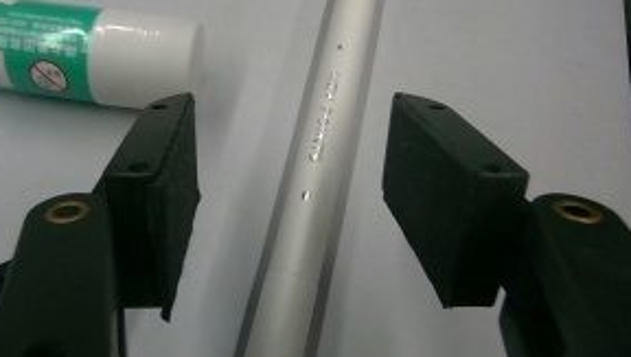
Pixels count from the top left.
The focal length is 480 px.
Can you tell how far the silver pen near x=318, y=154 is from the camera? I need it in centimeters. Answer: Roughly 12.6 centimeters.
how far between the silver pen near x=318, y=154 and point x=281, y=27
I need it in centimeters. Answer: Roughly 5.2 centimeters.
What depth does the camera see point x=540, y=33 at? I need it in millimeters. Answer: Roughly 168 millimeters.
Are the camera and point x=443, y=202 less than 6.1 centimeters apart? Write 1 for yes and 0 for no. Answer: 0
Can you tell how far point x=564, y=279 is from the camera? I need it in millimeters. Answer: Roughly 65 millimeters.
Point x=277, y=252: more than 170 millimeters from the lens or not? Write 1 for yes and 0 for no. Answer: 0
